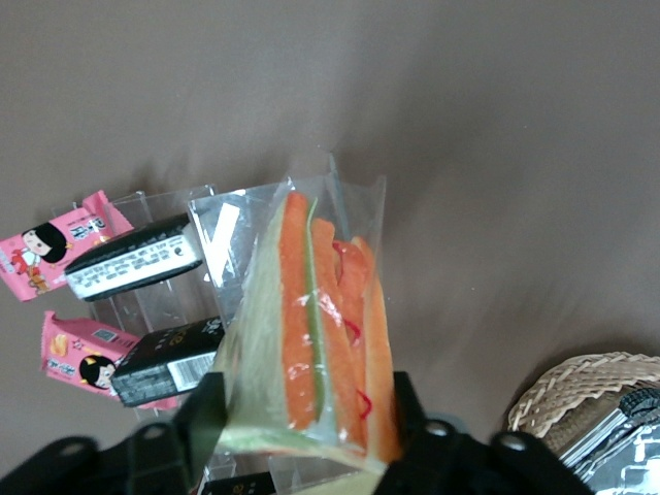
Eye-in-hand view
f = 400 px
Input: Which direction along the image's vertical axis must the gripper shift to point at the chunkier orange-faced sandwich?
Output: up
